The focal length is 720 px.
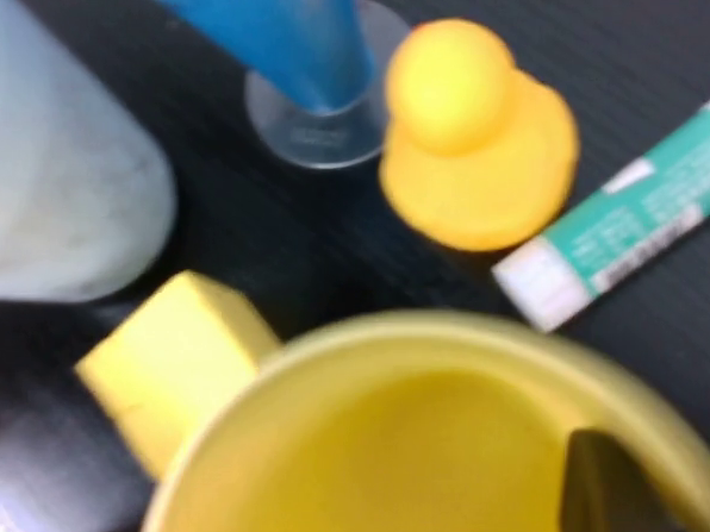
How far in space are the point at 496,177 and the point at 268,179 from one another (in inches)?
3.24

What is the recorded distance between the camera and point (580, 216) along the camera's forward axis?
202 millimetres

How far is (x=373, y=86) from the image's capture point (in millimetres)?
235

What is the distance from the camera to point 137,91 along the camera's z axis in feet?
0.847

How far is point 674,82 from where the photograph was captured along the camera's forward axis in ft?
0.712

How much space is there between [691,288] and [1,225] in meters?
0.180

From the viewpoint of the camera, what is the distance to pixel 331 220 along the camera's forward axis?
0.234 m

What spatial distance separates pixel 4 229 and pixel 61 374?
0.101m

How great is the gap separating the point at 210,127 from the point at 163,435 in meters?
0.113

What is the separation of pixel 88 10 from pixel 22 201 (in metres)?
0.138

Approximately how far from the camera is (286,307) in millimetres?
232

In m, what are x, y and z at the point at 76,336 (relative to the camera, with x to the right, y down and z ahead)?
(-0.096, 0.024, 0.247)

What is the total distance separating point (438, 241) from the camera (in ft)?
0.734

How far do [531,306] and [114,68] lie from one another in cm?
17.0

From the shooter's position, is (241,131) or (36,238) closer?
(36,238)

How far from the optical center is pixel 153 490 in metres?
0.231

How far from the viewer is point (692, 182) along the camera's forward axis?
0.641 feet

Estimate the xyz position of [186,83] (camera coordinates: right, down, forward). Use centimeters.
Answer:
(-5.9, -6.4, 25.5)

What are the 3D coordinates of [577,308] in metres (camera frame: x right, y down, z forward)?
(0.062, 0.012, 0.202)
